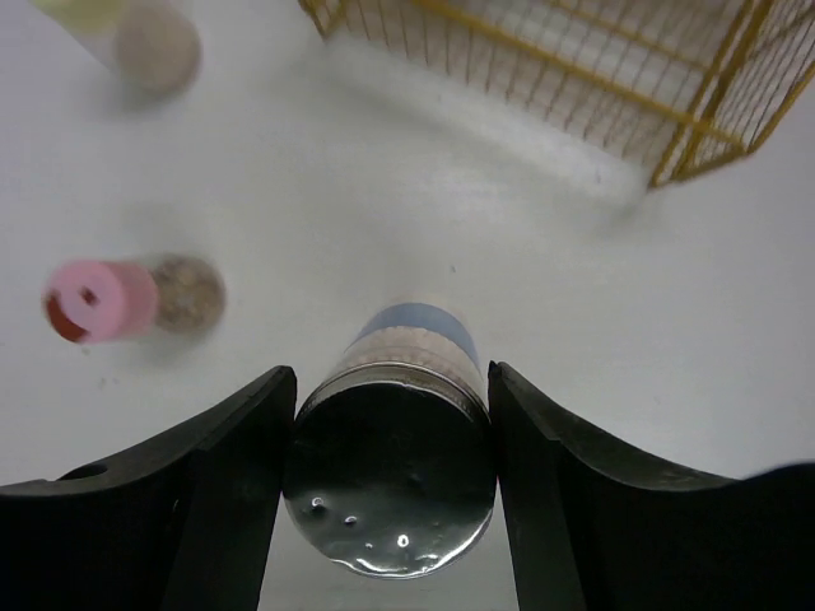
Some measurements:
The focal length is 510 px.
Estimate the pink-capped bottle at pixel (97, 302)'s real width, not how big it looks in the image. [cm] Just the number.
4.2
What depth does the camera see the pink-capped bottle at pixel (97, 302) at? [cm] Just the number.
26.2
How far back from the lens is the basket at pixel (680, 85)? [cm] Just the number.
33.2
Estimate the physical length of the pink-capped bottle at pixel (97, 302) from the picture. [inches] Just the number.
4.5
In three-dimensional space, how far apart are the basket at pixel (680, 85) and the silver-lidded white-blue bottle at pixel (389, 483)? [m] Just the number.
0.341
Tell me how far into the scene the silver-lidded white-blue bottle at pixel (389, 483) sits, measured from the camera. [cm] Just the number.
11.8
